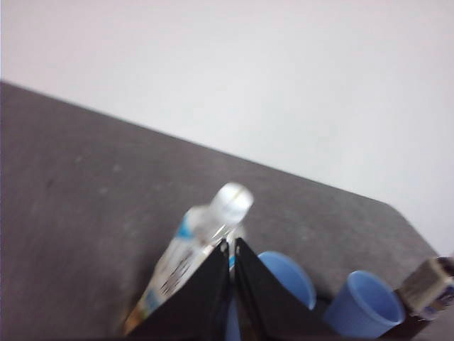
1. How far past the fingertips, in the pointing direction, is the white cap (cm)? Just the number.
13.6
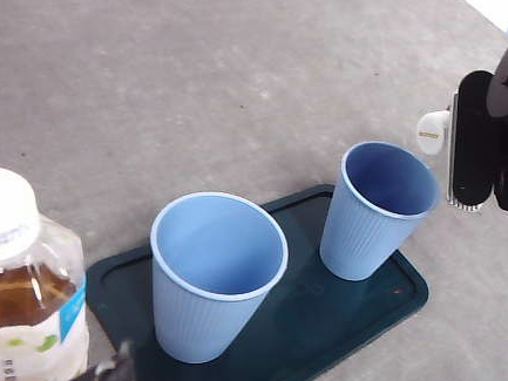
2. How far past the fingertips, in the pointing direction, is the tray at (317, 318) (cm)? Just the number.
29.3
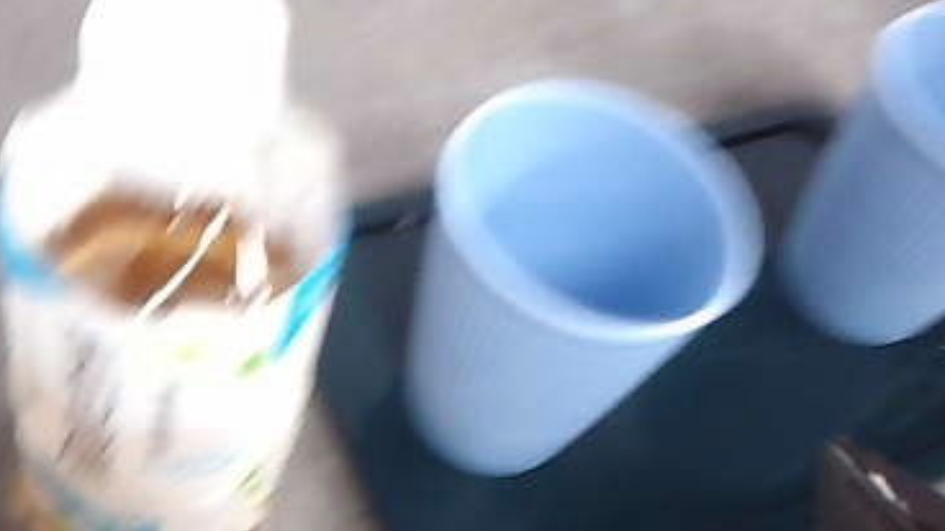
3. How far past the fingertips, in the pointing direction, is the bottle at (170, 203) (cm)? Just the number.
7.5
